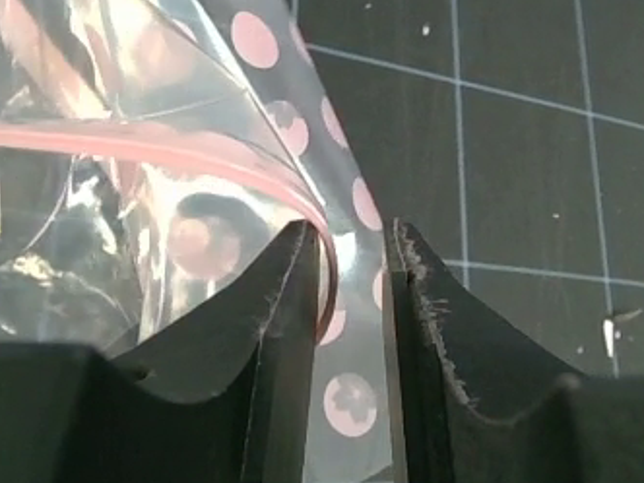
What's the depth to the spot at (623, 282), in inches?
I'd say 18.1 inches.
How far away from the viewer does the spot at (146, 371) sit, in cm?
Roughly 7.8 centimetres from the viewpoint.
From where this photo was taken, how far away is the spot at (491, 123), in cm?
Roughly 43.9 centimetres from the viewpoint.
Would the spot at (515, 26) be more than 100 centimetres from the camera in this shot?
Nope.
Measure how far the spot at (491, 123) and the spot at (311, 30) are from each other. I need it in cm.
approx 12.2 centimetres
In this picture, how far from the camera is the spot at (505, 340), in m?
Somewhere near 0.093 metres.
